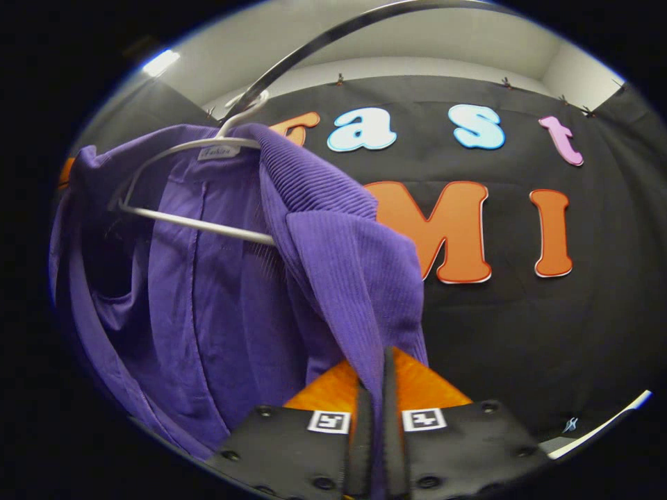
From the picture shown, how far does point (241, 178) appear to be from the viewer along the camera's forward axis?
0.20 metres

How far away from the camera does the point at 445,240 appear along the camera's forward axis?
563 mm

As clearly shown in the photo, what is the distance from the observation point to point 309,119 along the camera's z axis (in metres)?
0.77

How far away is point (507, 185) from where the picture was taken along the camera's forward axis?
502 mm

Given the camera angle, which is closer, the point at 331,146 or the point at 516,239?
the point at 516,239

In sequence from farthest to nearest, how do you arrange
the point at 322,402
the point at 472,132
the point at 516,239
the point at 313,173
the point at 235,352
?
1. the point at 472,132
2. the point at 516,239
3. the point at 235,352
4. the point at 313,173
5. the point at 322,402

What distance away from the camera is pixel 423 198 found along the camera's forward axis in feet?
1.94

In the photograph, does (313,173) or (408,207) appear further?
(408,207)

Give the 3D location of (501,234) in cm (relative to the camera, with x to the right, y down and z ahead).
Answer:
(47.3, -5.5, 50.5)

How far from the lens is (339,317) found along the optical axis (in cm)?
11.0

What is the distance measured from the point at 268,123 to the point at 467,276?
41.98 inches

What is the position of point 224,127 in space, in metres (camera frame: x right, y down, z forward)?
(-0.133, -0.157, 0.197)

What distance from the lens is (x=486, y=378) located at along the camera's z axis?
0.46 meters

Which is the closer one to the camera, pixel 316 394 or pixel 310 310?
pixel 316 394

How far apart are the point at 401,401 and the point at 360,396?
2.0 cm

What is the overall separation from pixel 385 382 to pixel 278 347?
0.10 metres

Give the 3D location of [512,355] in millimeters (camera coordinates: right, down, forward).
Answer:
(531, 377, 444)

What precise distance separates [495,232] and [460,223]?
0.11 m

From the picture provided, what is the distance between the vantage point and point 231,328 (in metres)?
0.19

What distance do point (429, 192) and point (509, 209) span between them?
260 millimetres

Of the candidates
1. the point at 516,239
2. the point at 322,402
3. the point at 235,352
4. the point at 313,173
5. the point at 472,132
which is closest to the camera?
the point at 322,402

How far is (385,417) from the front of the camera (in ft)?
0.21

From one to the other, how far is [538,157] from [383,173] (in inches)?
22.84
